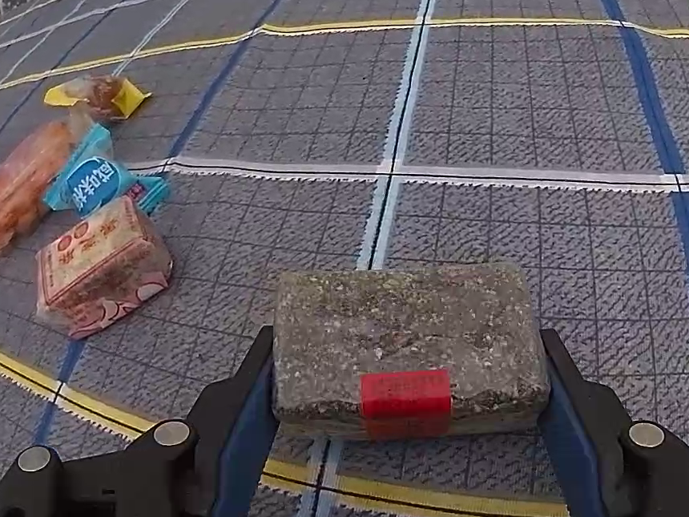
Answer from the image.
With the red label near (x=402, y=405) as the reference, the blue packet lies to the left in the picture.
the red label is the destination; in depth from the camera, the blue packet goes closer
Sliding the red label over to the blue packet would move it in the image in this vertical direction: up.
